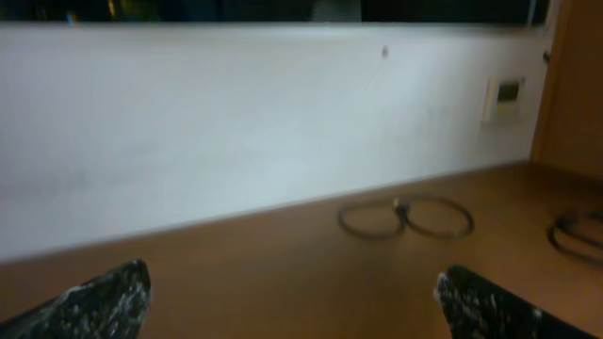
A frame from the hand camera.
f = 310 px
[request] Need depth of the point at x=50, y=245 from the camera.
[reply] ~56.4 centimetres.
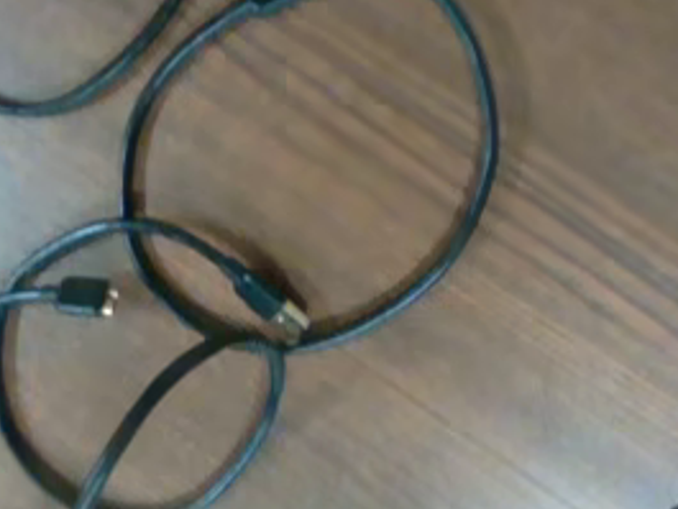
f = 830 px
[request] Need depth of the point at x=605, y=21 from the camera.
[reply] ~30.5 centimetres.
